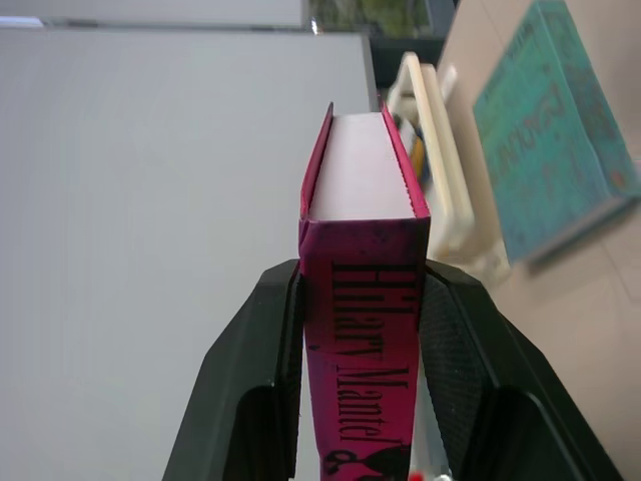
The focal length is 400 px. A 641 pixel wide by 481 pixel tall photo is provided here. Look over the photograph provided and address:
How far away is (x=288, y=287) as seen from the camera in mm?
80

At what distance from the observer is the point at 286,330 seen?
7.0 cm

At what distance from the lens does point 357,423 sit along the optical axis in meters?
0.107

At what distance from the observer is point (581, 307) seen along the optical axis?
396mm

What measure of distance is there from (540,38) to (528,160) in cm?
12.6

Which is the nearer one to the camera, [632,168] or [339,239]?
[339,239]

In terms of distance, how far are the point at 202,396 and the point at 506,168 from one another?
0.490 meters

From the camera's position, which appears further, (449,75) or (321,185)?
(449,75)

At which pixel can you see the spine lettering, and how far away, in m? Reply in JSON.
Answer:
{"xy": [365, 341], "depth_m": 0.097}

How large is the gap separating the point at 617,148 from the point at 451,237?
21.2 cm

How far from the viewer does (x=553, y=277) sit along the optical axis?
43.8 cm

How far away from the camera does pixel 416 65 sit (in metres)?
0.632

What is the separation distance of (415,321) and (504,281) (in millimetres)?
505

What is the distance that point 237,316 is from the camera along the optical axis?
0.073 m

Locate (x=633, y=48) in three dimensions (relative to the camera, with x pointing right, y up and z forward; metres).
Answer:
(0.269, 0.167, 0.333)

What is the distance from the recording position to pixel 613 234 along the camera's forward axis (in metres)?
0.353

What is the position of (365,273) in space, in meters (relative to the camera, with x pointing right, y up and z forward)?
(0.010, -0.007, 0.088)

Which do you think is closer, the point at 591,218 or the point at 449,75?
the point at 591,218
